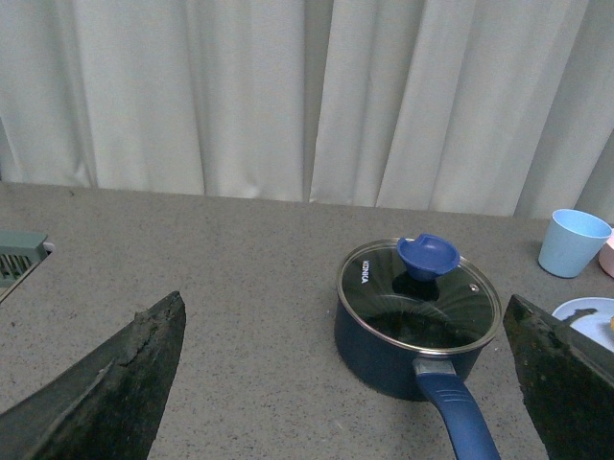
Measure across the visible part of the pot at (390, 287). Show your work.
Actual size ≈ 14.5 cm
Opposite edges: (337, 344), (483, 347)
Size in pixels = √((483 - 337)² + (347 - 344)²) = 146 px
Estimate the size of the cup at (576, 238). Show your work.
Actual size ≈ 10.7 cm
Opposite edges: (562, 277), (586, 213)
Size in pixels = √((586 - 562)² + (277 - 213)²) = 68 px
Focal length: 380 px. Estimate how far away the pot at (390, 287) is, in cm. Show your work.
Distance = focal length · actual size / size in pixels = 380 · 14.5 / 146 = 37.7 cm
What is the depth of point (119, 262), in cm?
54.6
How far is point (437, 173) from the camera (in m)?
0.693
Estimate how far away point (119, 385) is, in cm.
6.9
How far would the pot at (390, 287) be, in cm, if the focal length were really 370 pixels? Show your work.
Distance = focal length · actual size / size in pixels = 370 · 14.5 / 146 = 36.7 cm
